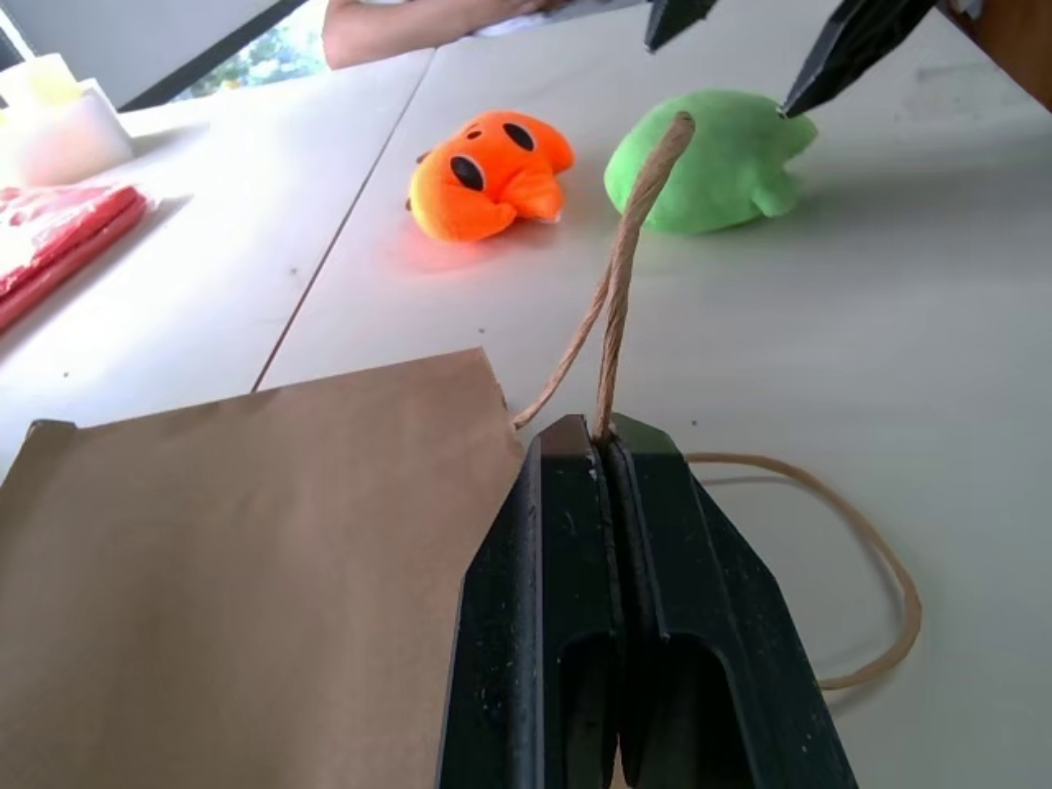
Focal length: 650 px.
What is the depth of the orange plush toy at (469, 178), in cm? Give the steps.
Real span ≈ 9.2 cm
Edge pixels: (410, 193), (573, 154)
Apparent span = √((573 − 410)² + (193 − 154)²) = 168 px
Distance = focal length × real span / apparent span = 650 × 9.2 / 168 = 35.6 cm
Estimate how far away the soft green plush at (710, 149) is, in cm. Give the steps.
Real span ≈ 6.4 cm
Edge pixels: (710, 91), (710, 230)
Apparent span = 230 − 91 = 139 px
Distance = focal length × real span / apparent span = 650 × 6.4 / 139 = 29.9 cm
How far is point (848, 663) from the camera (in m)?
0.162
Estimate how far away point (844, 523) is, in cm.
18.8
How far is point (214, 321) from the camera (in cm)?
35.6
